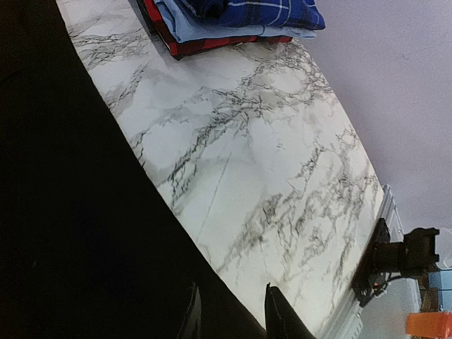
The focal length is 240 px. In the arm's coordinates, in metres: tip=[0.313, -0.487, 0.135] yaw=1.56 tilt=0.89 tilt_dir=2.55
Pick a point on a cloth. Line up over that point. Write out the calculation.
Cloth: at (184, 26)
Where the gripper would land: (155, 267)
Gap right in the picture ≈ -0.005 m, ignoring height (the point only appears right of the landing spot because of the viewpoint)
Gap up in the picture ≈ 0.234 m
Picture right, in the arm's axes = (cos(yaw), sin(yaw)) = (cos(1.56), sin(1.56)) = (0.011, 1.000)
Picture up, in the arm's axes = (-sin(yaw), cos(yaw)) = (-1.000, 0.011)
Move = gap right × picture right + gap up × picture up = -0.005 × (0.011, 1.000) + 0.234 × (-1.000, 0.011) = (-0.234, -0.002) m
Goal = tip + move = (0.313, -0.487) + (-0.234, -0.002) = (0.079, -0.489) m
Length of the move = √((-0.234)² + (-0.002)²) = 0.234 m
Lined up to begin with (within 0.02 m)? 0.234 ≥ 0.02, so no
